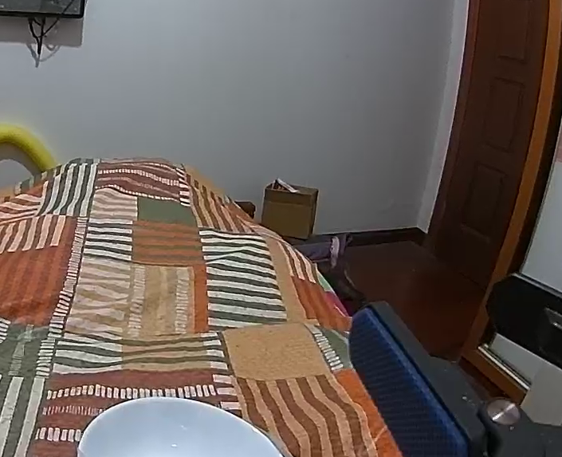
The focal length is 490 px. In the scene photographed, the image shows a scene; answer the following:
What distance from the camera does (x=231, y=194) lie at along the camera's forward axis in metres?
2.080

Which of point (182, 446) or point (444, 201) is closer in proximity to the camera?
point (182, 446)

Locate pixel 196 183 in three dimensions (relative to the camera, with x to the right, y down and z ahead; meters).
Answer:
(-0.195, -0.105, 1.117)

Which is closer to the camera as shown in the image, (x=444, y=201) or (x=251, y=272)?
(x=251, y=272)

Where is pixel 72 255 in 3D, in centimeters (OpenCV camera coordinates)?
(-31.3, 4.6, 69.8)

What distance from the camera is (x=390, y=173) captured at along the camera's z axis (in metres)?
2.497

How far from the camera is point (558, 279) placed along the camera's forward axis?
1.357 metres

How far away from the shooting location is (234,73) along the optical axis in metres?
1.866

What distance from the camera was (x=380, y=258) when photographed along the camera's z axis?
2.491 meters

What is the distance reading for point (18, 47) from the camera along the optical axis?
1429mm

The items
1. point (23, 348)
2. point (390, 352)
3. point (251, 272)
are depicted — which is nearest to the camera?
point (390, 352)

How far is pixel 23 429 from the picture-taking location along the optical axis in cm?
38.2

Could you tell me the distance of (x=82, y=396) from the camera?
1.441 feet

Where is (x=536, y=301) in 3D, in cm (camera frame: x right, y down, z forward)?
(8.0, 2.4, 13.5)

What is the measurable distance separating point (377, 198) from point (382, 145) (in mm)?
284

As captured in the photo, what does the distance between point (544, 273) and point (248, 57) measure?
136.4 centimetres

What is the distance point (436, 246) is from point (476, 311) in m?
0.584

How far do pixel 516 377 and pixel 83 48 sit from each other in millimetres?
1882

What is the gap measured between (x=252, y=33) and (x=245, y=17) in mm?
67

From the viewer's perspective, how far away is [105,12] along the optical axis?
5.021 ft

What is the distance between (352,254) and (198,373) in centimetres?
200.8

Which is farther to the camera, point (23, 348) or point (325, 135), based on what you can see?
point (325, 135)

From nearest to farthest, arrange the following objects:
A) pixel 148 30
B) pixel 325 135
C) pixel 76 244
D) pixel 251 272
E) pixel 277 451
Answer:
pixel 277 451
pixel 76 244
pixel 251 272
pixel 148 30
pixel 325 135
